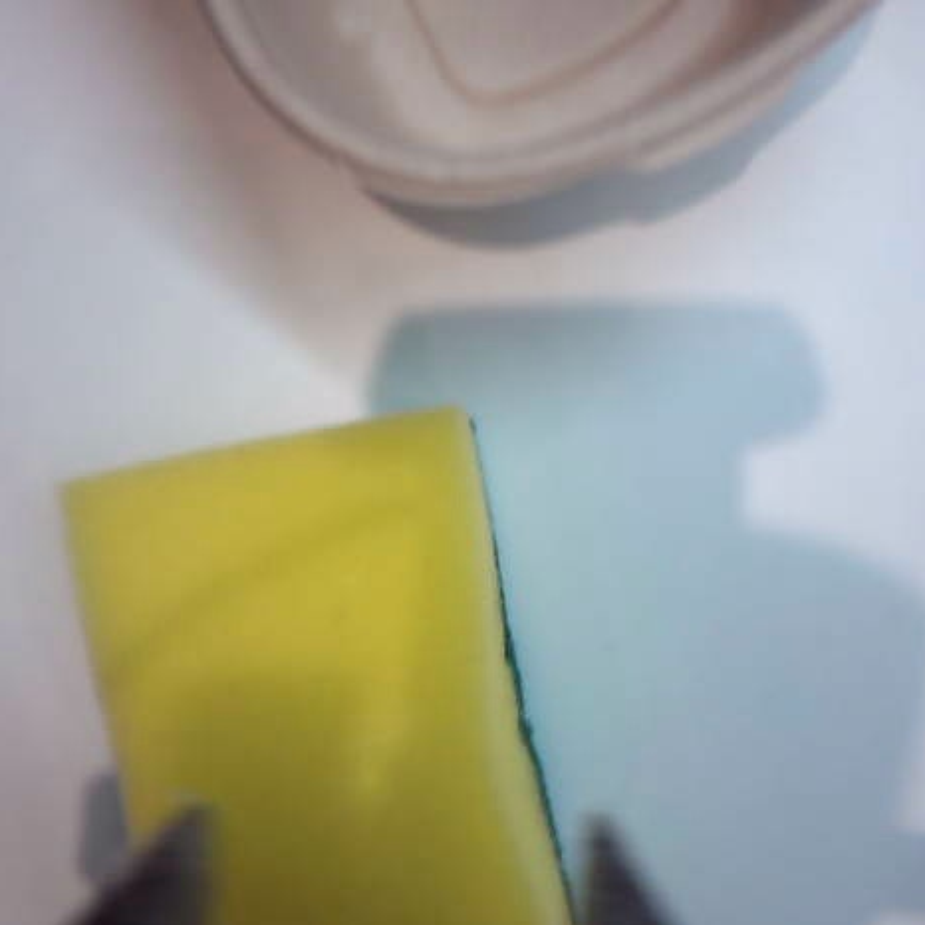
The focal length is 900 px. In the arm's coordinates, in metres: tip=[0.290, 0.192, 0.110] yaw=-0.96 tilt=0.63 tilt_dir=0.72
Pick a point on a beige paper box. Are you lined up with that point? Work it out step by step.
Beige paper box: at (528, 100)
Spot straight below the gripper: (466, 698)
Offset right in the image: about 0.010 m
Offset up in the image: about 0.112 m
Image right, in the arm's axes = (cos(yaw), sin(yaw)) = (cos(-0.96), sin(-0.96)) = (0.574, -0.819)
Image up, in the arm's axes = (-sin(yaw), cos(yaw)) = (0.819, 0.574)
Move = offset right * image right + offset up * image up = 0.010 * (0.574, -0.819) + 0.112 * (0.819, 0.574) = (0.097, 0.056) m
New position = tip + move = (0.290, 0.192) + (0.097, 0.056) = (0.387, 0.248) m
Length of the move = sqrt(0.097^2 + 0.056^2) = 0.112 m
Lined up (within 0.02 m)? 0.112 >= 0.02, so no
